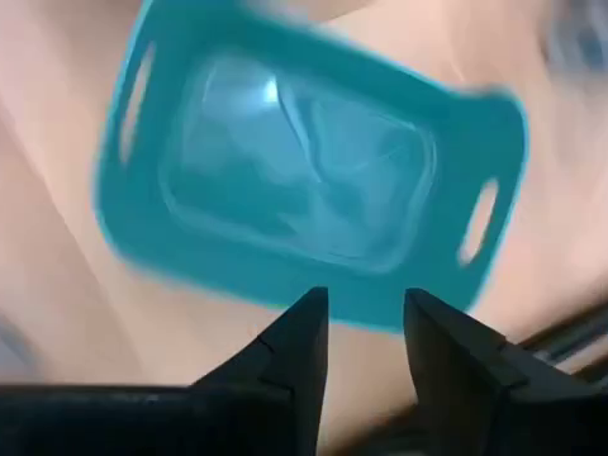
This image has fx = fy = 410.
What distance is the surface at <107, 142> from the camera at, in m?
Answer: That's 0.249 m.
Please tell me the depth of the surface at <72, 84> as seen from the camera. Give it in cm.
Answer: Somewhere near 24.7 cm.
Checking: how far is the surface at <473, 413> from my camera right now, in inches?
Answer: That's 2.6 in.
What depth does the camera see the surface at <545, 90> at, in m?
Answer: About 0.303 m.
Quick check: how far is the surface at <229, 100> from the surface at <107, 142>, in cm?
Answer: 7.7 cm
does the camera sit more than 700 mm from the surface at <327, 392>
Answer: no
